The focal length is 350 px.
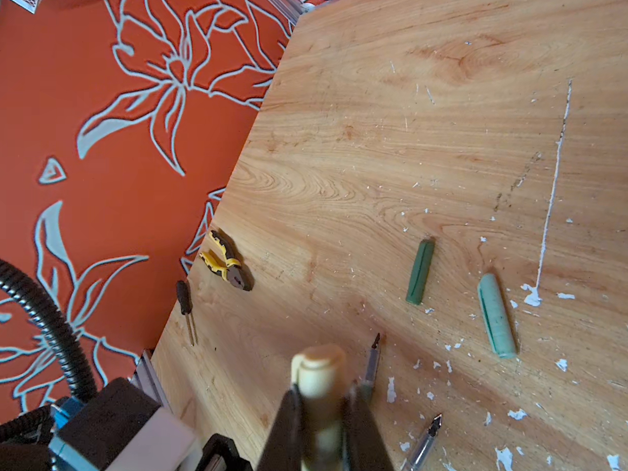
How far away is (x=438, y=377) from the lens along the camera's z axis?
29.1cm

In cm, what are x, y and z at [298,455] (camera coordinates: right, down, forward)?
(-0.3, 4.2, 7.5)

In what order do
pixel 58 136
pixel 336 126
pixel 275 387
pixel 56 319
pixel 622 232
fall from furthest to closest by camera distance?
pixel 58 136 → pixel 336 126 → pixel 275 387 → pixel 622 232 → pixel 56 319

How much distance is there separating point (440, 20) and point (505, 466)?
0.430 metres

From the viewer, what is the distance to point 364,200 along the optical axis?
0.410 meters

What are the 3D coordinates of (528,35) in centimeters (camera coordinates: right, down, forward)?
(21.0, -18.4, 31.8)

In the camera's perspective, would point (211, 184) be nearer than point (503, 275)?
No

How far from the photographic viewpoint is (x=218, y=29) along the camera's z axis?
0.656 meters

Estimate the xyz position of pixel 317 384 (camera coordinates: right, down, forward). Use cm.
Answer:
(0.1, 3.4, 8.8)

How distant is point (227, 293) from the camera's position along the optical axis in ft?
1.847

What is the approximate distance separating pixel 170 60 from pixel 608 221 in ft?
2.208

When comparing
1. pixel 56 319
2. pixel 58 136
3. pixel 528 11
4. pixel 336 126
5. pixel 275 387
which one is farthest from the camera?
pixel 58 136

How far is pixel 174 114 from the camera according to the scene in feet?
2.122

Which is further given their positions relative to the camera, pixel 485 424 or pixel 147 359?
pixel 147 359

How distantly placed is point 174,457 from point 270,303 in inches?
13.34

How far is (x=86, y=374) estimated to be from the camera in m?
0.169

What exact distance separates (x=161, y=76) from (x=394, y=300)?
55.8cm

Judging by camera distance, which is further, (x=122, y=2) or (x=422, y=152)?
(x=122, y=2)

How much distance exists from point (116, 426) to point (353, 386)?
105 millimetres

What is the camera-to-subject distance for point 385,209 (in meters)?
0.383

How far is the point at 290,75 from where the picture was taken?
2.103 feet

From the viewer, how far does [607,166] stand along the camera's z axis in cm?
24.5

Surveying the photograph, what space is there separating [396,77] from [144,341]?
0.657 meters
